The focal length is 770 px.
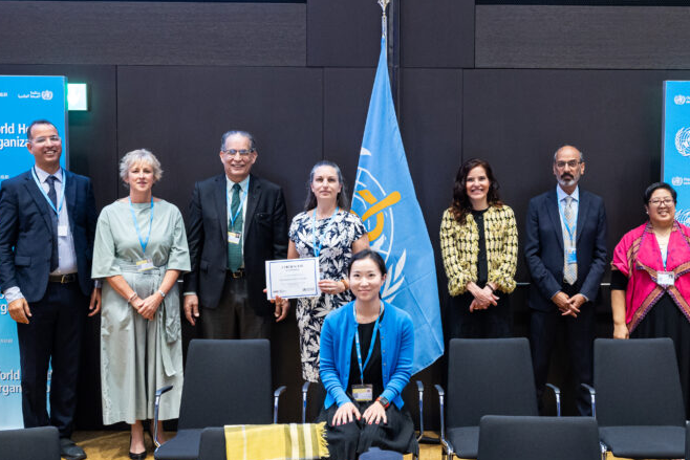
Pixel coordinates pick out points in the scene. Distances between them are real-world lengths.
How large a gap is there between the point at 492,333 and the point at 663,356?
1237 mm

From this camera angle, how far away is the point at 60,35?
17.4 ft

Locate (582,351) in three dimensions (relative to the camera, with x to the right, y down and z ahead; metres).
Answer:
(1.52, 0.78, 4.83)

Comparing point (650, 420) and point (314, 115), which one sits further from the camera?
point (314, 115)

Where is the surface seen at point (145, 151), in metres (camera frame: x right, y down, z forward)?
(-1.19, -0.47, 4.77)

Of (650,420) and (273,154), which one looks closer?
(650,420)

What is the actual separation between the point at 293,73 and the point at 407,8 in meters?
0.88

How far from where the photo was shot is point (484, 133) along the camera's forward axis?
517 centimetres

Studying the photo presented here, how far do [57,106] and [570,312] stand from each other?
3.48m

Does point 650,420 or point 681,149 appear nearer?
point 650,420

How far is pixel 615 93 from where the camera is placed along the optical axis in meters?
5.08

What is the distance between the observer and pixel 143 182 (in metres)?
4.69

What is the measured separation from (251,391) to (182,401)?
0.34 metres

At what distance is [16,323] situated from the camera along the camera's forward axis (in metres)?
5.14

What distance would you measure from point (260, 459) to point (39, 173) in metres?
2.78

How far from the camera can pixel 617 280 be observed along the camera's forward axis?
4.75 metres

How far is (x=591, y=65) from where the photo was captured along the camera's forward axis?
509 centimetres

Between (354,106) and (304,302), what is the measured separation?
56.1 inches

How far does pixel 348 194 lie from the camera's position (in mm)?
5319

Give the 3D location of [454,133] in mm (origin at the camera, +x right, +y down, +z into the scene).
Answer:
(744, -655, 5184)

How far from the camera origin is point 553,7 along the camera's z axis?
5.09 meters
